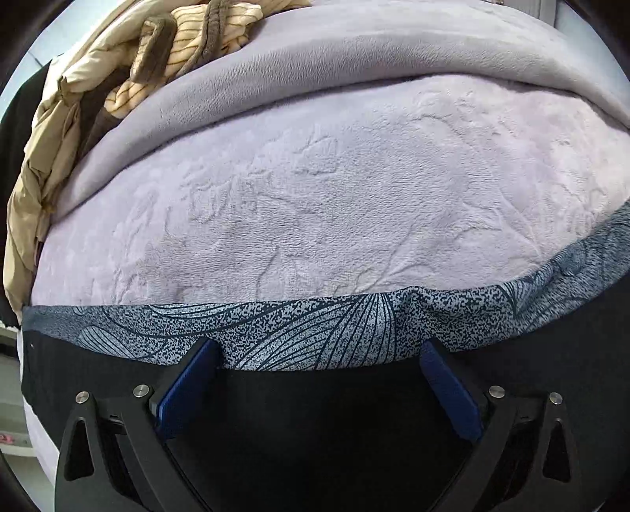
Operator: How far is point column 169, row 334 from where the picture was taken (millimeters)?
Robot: Depth: 105 millimeters.
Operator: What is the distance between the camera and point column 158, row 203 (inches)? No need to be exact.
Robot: The depth is 5 inches.
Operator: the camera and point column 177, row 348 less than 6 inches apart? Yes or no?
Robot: yes
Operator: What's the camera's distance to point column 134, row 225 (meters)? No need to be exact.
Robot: 0.14 meters from the camera.
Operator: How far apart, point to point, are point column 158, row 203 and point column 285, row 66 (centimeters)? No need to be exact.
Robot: Looks like 13 centimeters.
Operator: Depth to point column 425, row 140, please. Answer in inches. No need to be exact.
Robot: 4 inches.
